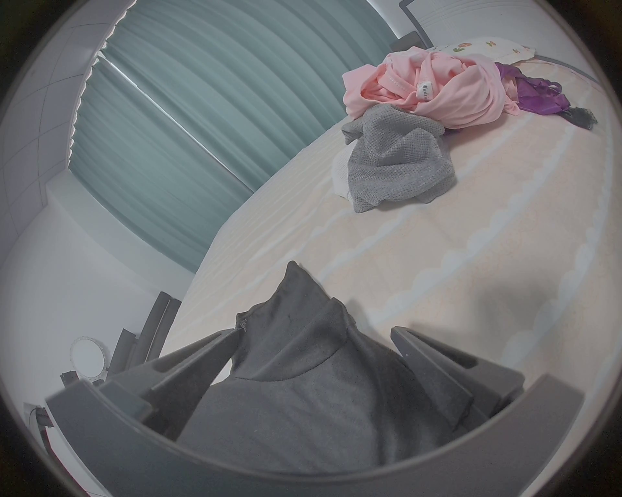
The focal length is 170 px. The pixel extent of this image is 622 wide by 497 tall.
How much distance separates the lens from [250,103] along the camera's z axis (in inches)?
36.33

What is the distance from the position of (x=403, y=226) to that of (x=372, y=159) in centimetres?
8.6

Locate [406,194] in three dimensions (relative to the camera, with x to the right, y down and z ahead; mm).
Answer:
(98, -55, 153)

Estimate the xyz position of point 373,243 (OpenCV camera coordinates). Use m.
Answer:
(0.067, -0.006, 0.172)

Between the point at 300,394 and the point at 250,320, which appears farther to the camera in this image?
the point at 250,320

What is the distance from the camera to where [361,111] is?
0.592ft

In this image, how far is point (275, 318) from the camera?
0.193 metres

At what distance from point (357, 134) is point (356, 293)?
0.256m

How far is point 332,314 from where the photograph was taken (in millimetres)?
137

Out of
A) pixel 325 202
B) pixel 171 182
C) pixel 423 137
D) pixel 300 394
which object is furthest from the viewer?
pixel 171 182

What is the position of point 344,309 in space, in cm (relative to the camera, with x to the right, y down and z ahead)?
(3.0, 5.3, 14.0)

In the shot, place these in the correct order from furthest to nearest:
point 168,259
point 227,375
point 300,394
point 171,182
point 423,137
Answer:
point 168,259
point 171,182
point 227,375
point 423,137
point 300,394

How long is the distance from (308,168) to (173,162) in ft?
4.804

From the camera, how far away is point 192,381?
48mm

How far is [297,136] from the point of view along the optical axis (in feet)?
3.635

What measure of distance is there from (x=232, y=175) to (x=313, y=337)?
1.509 meters

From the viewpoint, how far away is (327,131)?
808 millimetres

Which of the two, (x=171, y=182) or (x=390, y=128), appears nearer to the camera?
(x=390, y=128)

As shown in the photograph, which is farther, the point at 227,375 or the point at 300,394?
the point at 227,375

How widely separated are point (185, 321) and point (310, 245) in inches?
23.65

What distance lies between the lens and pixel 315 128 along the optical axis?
3.535ft

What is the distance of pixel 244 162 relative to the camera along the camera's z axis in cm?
121.6

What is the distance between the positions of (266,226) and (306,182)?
0.163 m
